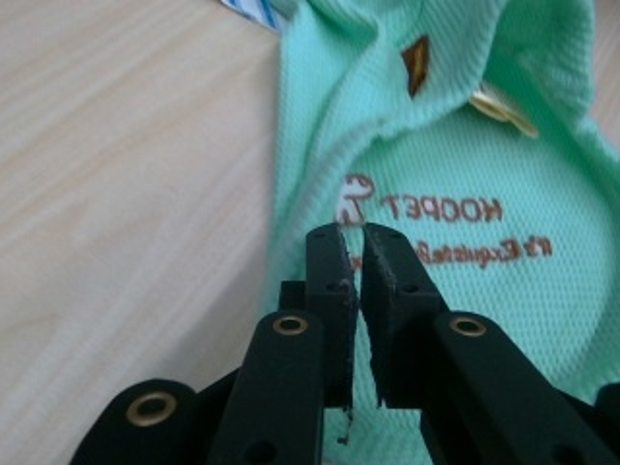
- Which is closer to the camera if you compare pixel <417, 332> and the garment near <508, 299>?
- Pixel <417, 332>
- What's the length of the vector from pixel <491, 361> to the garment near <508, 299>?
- 7.0cm
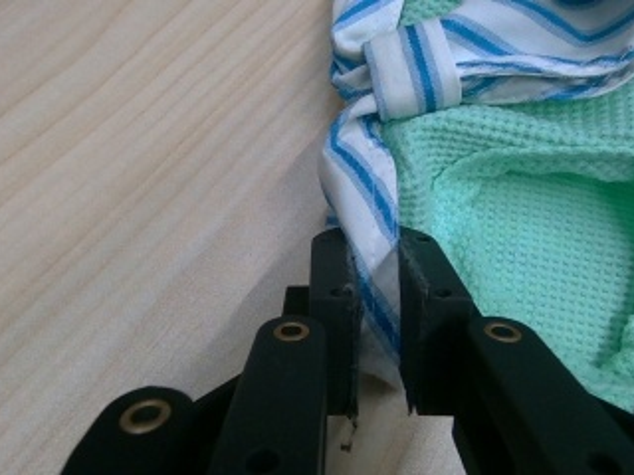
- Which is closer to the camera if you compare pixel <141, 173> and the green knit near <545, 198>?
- The green knit near <545, 198>
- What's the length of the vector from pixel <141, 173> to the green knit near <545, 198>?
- 10.9cm
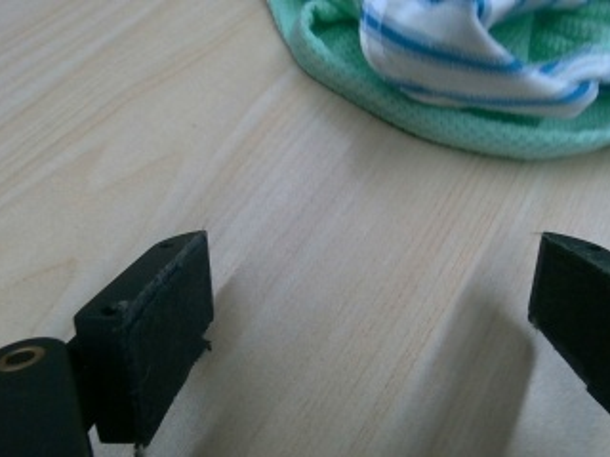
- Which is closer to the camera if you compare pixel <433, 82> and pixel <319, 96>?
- Pixel <433, 82>
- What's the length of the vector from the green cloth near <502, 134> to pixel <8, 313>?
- 14.2cm
